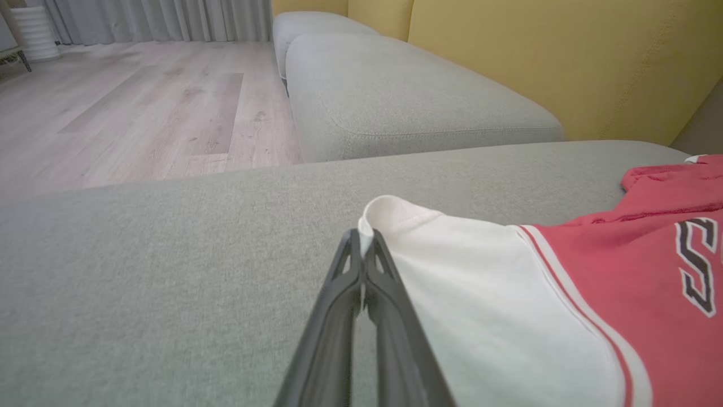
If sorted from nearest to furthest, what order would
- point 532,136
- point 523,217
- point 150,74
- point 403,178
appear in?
1. point 523,217
2. point 403,178
3. point 532,136
4. point 150,74

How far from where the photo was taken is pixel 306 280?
0.577 ft

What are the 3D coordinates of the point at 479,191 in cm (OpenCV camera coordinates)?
(11.5, -2.3, 26.8)

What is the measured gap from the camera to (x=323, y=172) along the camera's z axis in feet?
0.96

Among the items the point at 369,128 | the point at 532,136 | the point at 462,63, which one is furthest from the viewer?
the point at 462,63

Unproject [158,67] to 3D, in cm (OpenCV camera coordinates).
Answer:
(-141.4, -103.3, 187.2)

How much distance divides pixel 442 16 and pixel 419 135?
34.73 inches

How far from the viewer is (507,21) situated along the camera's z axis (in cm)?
77.6

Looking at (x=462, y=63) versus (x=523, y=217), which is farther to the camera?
(x=462, y=63)

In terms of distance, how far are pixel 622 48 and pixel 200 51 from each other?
2.82 meters

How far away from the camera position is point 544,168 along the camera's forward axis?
0.32 m

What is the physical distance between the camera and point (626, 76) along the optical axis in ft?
1.73

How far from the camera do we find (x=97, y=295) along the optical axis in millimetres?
162

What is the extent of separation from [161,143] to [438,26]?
3.912ft

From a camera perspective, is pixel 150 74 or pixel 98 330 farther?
pixel 150 74

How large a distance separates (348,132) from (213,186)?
281 millimetres

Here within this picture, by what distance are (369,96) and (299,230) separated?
0.43 meters

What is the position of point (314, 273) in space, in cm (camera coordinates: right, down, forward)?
(-3.0, 3.8, 18.1)

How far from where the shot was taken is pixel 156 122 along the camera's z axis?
1.20 m

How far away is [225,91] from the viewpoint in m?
1.56

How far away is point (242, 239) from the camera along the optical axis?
20.3cm

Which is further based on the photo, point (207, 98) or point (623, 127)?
point (207, 98)

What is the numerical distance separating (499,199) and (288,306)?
0.21 m
